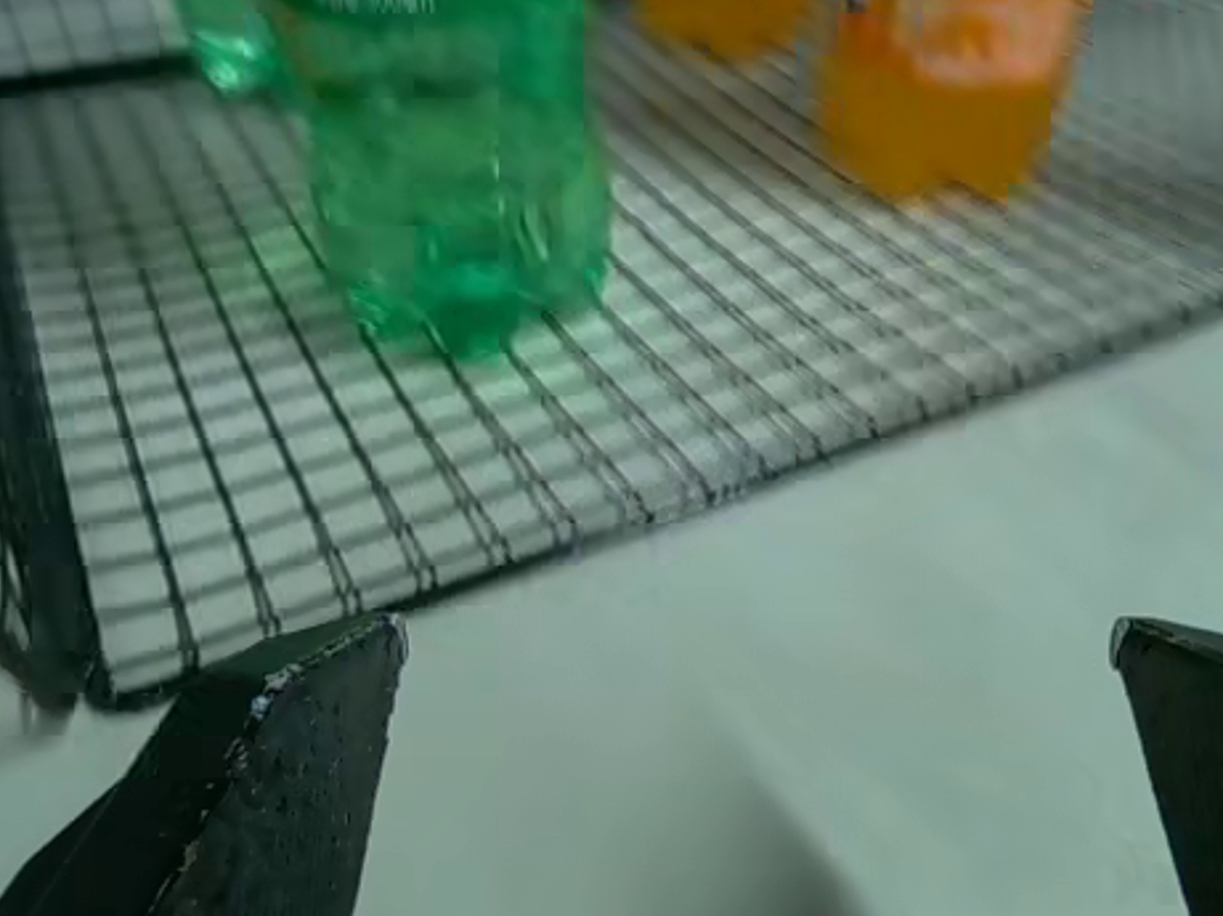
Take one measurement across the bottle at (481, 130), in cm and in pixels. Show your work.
Real span ≈ 5.2 cm
Edges: (312, 145), (589, 122)
Apparent span = √((589 − 312)² + (145 − 122)²) = 278 px
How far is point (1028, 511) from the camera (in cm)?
18.8
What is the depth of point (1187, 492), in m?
0.191
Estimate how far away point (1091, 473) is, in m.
0.195
